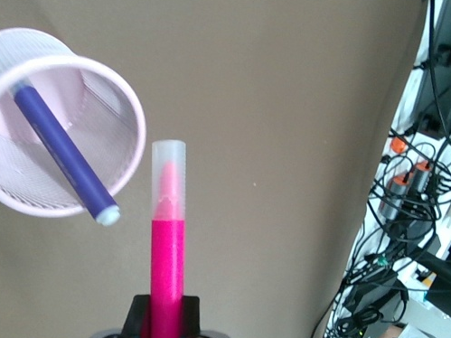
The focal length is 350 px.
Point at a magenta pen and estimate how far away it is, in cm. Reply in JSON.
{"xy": [168, 243], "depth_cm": 14.6}
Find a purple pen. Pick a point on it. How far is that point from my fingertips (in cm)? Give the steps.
Where the fingertips would meet: pixel (168, 317), depth ~ 16.4 cm
Purple pen: pixel (62, 152), depth ~ 20.4 cm
Forward = object depth - fingertip depth = 20.4 - 16.4 = 4.0 cm
Right of the fingertips ~ -6.4 cm
Down from the fingertips ~ -8.2 cm
Straight-line distance = sqrt(forward**2 + right**2 + down**2) = sqrt(4.0**2 + (-6.4)**2 + (-8.2)**2) = 11.1 cm
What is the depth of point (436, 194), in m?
0.73
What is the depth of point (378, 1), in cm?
41.1
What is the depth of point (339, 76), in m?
0.44
